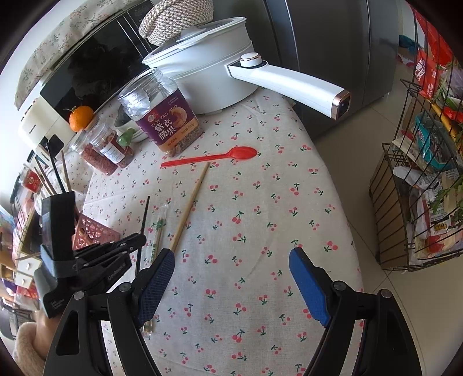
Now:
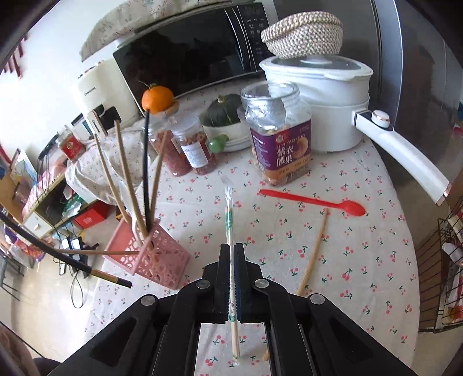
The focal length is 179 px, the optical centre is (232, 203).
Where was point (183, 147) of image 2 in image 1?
[101, 150]
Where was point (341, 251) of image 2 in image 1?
[230, 196]
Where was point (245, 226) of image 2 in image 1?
[152, 197]
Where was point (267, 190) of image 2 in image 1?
[167, 162]
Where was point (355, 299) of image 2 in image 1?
[250, 242]
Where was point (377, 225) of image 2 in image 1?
[272, 162]
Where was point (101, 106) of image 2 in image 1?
[45, 138]
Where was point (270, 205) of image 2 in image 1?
[169, 174]
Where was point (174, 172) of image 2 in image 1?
[106, 173]
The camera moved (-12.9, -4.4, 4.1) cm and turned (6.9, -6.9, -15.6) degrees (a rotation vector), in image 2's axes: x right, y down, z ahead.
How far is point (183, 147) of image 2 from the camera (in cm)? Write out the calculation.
Same point in image 1: (101, 150)
Lens distortion: too large to triangulate
Depth: about 32.2 cm
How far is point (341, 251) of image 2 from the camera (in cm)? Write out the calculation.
Same point in image 1: (230, 196)
Lens distortion: too large to triangulate
Depth: about 21.3 cm
